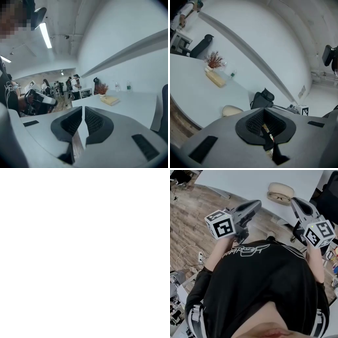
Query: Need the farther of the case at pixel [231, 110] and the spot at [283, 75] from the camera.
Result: Looks like the spot at [283, 75].
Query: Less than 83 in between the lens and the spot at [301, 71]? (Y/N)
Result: Y
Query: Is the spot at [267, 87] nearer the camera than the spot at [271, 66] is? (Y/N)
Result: N
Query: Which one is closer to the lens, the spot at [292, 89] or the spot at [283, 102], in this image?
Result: The spot at [292, 89] is in front.
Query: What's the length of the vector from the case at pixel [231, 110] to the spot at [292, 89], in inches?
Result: About 65.5 in.
